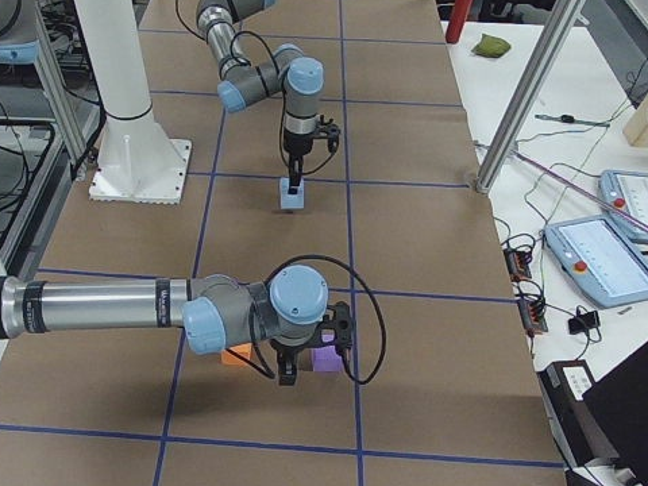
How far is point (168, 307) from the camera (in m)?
0.76
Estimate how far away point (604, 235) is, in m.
1.46
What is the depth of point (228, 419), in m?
1.04
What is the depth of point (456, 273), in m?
1.27
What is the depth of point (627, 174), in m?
1.61
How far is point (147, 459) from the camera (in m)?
1.00
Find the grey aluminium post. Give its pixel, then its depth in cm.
(537, 77), 113.7 cm
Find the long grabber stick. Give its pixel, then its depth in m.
(531, 162), 1.655 m
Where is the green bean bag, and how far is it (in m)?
(489, 45), 2.038 m
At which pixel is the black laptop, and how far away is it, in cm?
(641, 408), 87.7 cm
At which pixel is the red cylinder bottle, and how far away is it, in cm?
(463, 3), 197.0 cm
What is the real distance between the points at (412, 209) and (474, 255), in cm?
21.5
